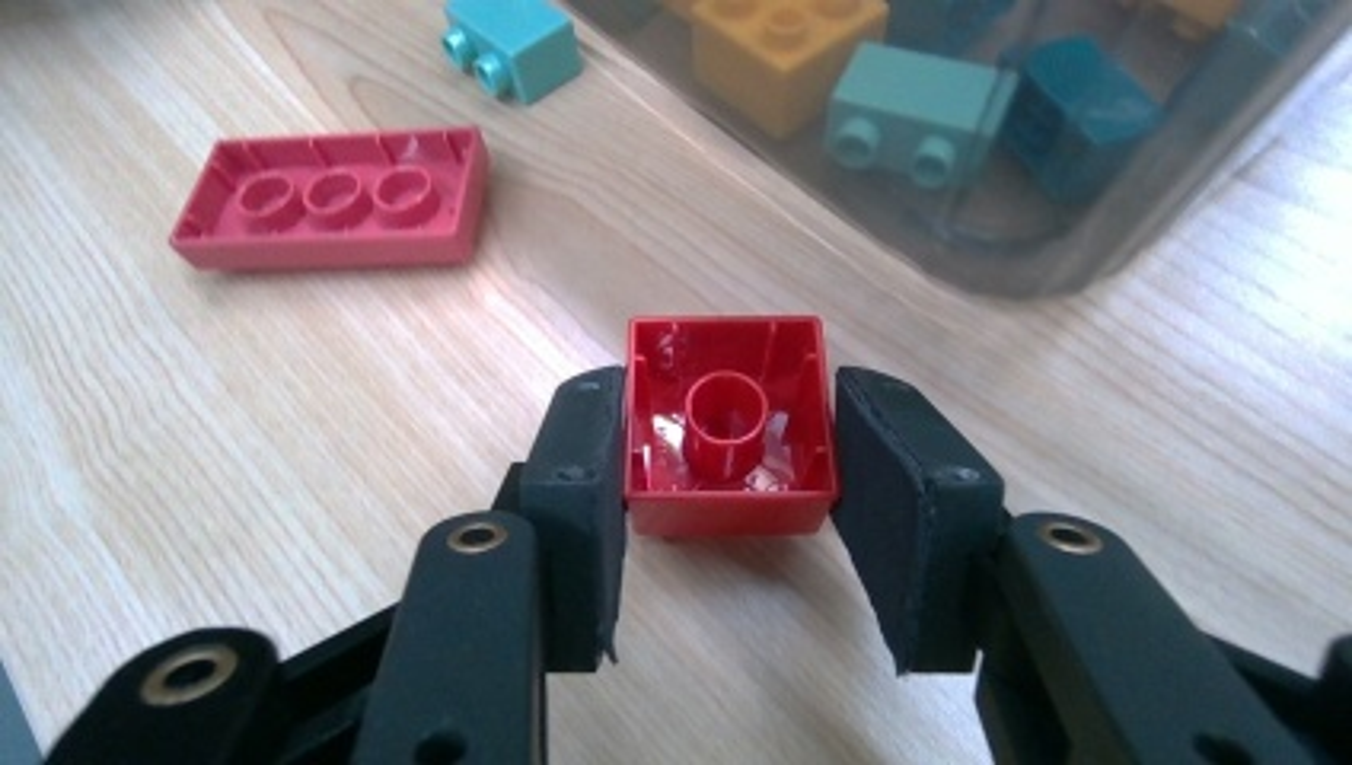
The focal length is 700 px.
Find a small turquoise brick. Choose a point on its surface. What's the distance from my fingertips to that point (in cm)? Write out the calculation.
Where the fingertips would meet: at (729, 422), depth ≈ 11.2 cm
Small turquoise brick: at (514, 49), depth ≈ 16.8 cm
Forward = object depth - fingertip depth = 16.8 - 11.2 = 5.6 cm
Right of the fingertips ≈ -4.7 cm
Down from the fingertips ≈ -8.7 cm
Distance = √(forward² + right² + down²) = √(5.6² + (-4.7)² + (-8.7)²) = 11.4 cm
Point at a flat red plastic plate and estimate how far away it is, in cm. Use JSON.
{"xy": [333, 199], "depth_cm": 15.8}
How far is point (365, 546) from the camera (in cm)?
12.5
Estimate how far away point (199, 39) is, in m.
0.205
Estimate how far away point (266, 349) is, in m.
0.148
